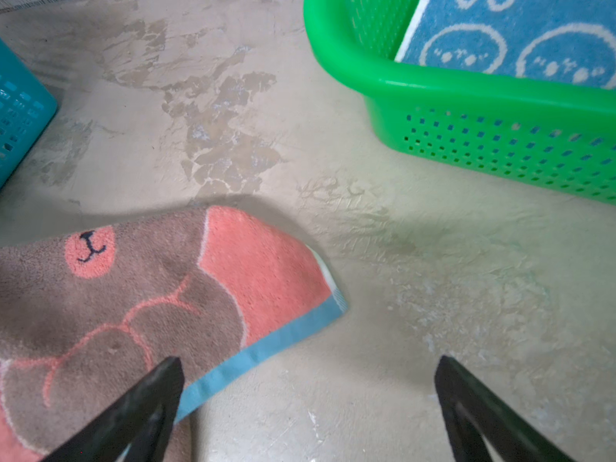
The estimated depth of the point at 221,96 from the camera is 263 mm.
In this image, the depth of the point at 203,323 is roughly 171 mm.
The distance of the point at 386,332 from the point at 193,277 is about 131 mm.
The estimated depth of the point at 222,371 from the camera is 168 mm.
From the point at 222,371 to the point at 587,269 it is 228 mm.
